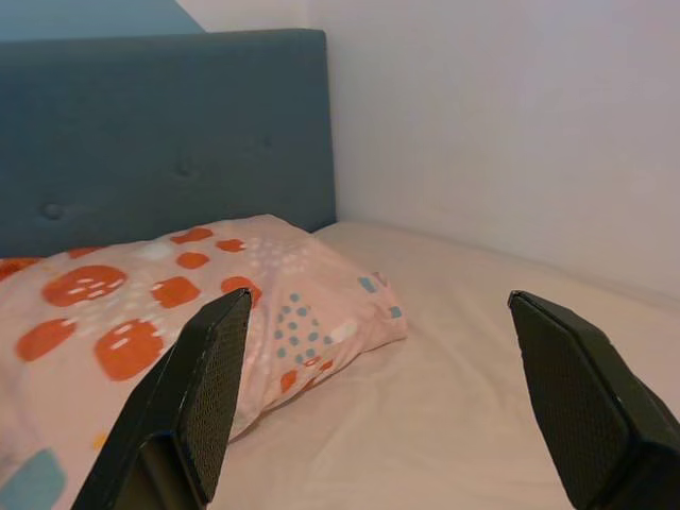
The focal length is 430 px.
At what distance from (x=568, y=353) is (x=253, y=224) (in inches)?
29.19

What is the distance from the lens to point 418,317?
30.72 inches

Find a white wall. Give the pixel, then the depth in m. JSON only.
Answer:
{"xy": [509, 126], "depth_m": 0.845}

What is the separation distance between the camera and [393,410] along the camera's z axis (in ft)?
1.97

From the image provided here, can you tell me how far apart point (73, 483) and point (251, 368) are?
0.21m

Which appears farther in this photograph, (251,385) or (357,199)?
(357,199)

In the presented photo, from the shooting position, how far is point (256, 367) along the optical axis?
536mm

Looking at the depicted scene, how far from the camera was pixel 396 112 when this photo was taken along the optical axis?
96.9 centimetres

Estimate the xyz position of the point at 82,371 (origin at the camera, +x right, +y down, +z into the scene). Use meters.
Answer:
(-0.268, 0.127, 0.447)

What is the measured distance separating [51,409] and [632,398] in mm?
494

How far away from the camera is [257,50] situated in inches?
32.94

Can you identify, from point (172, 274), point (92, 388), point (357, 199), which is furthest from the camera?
point (357, 199)

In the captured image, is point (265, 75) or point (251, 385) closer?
point (251, 385)

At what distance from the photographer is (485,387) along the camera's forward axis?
636 mm

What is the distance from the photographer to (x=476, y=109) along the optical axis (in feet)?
2.85

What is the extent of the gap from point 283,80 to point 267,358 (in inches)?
23.87

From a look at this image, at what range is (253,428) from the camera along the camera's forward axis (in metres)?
0.57

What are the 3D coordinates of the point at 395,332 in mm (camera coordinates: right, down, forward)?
(97, 141, 736)
